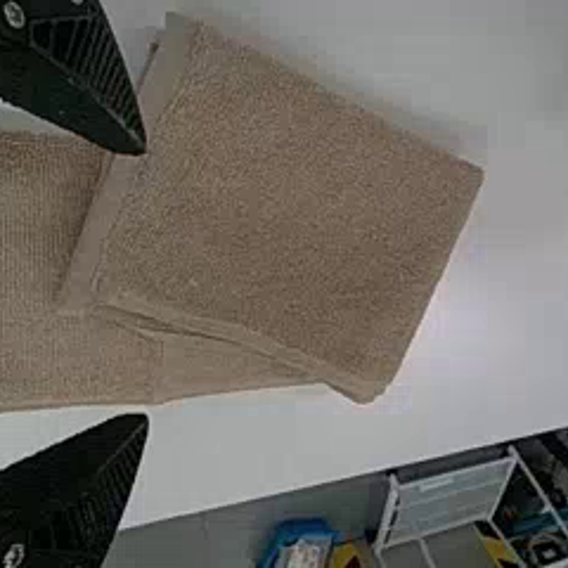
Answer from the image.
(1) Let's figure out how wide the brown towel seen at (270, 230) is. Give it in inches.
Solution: around 8 in
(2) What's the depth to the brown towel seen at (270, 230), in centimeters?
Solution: around 29 cm
